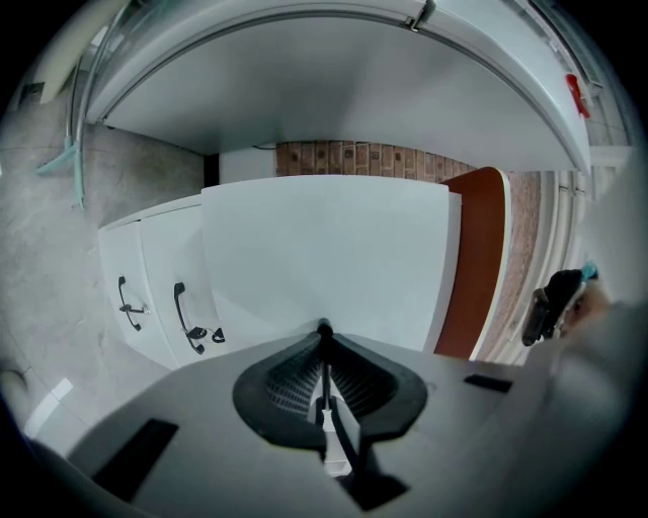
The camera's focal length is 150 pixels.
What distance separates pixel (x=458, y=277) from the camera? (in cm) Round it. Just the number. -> 16
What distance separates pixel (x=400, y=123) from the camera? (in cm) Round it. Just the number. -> 37
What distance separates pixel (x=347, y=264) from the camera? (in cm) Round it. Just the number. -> 11
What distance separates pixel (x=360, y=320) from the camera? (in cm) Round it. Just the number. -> 12
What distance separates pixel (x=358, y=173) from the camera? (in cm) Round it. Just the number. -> 64
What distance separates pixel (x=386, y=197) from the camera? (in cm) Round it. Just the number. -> 10
